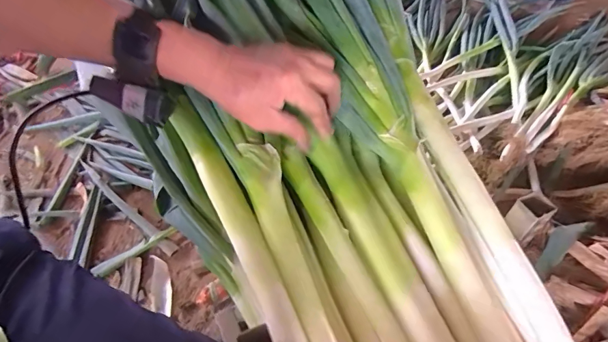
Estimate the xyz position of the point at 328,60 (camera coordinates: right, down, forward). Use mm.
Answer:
(24, -107, 380)

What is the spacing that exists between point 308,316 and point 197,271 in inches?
19.83

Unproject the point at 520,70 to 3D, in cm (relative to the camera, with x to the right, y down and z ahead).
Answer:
(62.8, -29.0, 113.4)

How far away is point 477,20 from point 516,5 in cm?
19.3

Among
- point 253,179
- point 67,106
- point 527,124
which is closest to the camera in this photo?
point 253,179

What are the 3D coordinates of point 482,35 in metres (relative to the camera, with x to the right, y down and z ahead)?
(0.607, -0.460, 1.330)

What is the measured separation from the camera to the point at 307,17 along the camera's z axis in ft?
1.49

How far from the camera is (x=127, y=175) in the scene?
3.000 ft

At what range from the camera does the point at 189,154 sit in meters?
0.39

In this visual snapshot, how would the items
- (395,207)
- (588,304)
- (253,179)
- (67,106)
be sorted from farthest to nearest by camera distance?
1. (67,106)
2. (588,304)
3. (395,207)
4. (253,179)

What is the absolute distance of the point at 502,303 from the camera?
0.38 m

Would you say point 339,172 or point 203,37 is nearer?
point 203,37

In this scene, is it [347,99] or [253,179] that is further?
[347,99]

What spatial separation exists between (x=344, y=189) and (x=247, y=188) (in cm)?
9.8

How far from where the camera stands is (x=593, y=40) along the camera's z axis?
1161mm

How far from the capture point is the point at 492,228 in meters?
0.39

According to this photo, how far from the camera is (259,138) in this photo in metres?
0.39

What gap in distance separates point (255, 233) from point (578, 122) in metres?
0.84

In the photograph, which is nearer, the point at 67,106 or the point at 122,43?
the point at 122,43

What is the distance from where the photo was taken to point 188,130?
1.304 ft

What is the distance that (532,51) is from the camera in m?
1.19

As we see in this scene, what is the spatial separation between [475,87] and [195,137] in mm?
962

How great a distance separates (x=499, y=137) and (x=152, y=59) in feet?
2.74
